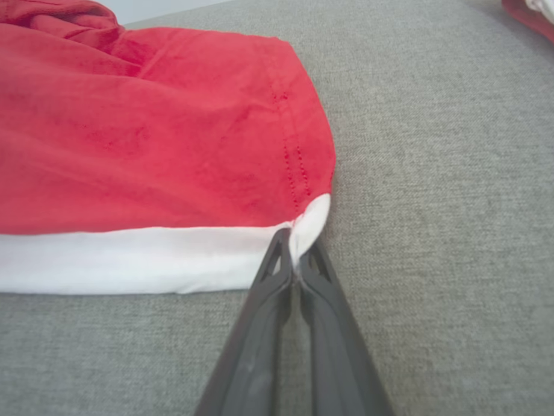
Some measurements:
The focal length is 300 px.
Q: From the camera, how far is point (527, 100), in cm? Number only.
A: 12.0
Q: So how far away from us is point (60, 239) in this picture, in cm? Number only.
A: 13.0
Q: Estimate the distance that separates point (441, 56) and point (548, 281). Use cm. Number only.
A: 12.6
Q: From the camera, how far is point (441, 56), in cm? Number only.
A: 15.2
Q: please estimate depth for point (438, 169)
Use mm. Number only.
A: 110
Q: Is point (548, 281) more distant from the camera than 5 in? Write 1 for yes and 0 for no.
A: 0
